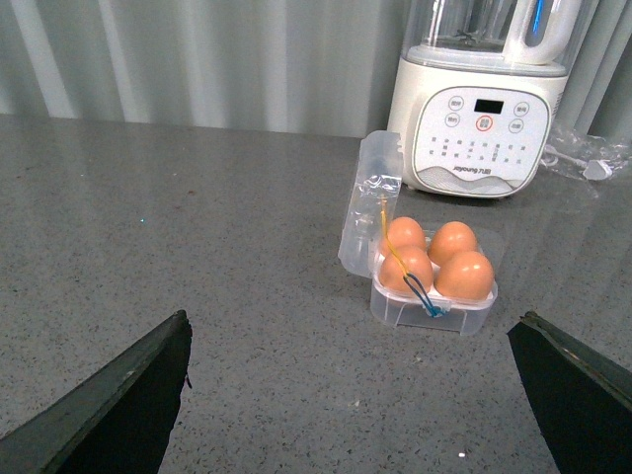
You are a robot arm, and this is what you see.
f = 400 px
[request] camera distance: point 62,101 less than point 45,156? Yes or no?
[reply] no
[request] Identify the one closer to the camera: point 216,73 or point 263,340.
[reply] point 263,340
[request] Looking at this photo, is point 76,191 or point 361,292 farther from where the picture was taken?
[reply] point 76,191
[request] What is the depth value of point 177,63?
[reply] about 716 millimetres
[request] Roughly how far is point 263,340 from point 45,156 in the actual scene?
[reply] about 522 millimetres
